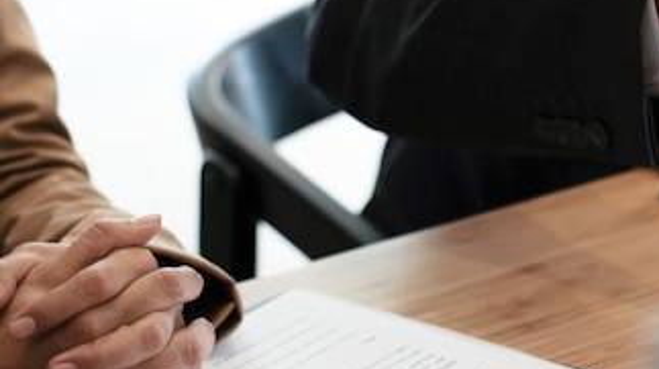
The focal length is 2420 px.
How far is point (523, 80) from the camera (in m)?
1.307
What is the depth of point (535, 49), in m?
1.302
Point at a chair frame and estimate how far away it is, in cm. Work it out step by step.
Location: (256, 153)
Opposite edges: (249, 33), (256, 272)
Apparent span = sqrt((256 - 249)^2 + (272 - 33)^2) = 239 px
Actual span ≈ 13.6 cm
Depth = focal length * actual span / apparent span = 2420 * 13.6 / 239 = 137.7 cm
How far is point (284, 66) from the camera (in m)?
1.497
